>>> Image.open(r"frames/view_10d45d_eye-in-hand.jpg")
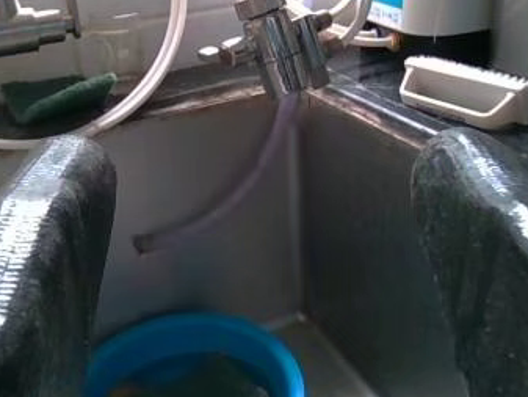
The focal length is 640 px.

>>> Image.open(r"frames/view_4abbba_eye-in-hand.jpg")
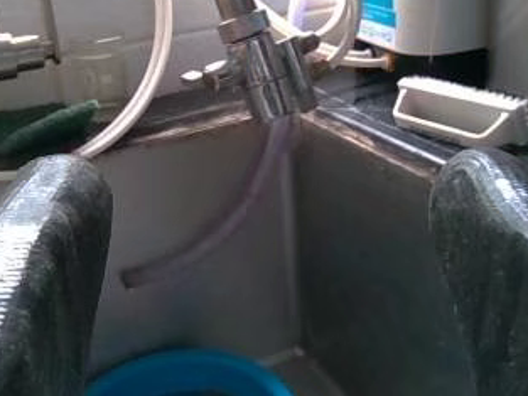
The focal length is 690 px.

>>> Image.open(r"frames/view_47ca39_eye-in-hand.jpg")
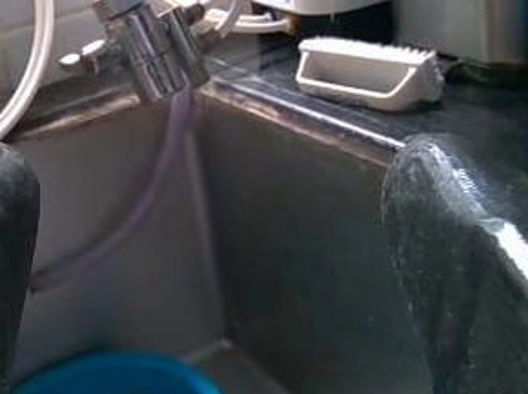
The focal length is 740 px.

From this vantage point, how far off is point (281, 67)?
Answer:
Approx. 437 mm.
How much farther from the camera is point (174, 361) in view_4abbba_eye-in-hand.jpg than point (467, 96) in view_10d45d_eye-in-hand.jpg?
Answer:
126 mm.
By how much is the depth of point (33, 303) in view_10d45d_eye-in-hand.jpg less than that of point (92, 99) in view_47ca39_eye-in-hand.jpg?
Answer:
398 mm.
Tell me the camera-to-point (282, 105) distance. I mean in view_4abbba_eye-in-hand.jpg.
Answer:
Approx. 310 mm.
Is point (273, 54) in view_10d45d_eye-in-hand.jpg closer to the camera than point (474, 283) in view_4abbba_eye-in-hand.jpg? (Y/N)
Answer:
N.
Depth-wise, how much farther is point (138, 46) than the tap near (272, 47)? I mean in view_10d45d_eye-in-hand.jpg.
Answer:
Approx. 149 mm.
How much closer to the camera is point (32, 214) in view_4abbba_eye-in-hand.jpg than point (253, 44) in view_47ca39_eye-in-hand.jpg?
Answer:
399 mm.
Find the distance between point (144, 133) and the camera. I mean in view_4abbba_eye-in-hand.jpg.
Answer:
Approx. 445 mm.
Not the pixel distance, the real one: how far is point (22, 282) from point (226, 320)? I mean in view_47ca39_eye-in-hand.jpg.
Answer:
Approx. 456 mm.
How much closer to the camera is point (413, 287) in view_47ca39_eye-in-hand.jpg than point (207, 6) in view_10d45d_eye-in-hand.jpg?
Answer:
364 mm.
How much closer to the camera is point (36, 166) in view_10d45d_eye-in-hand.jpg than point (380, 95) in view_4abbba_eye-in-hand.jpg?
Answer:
360 mm.
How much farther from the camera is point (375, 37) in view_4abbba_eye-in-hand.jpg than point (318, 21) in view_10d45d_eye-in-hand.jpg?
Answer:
158 mm.
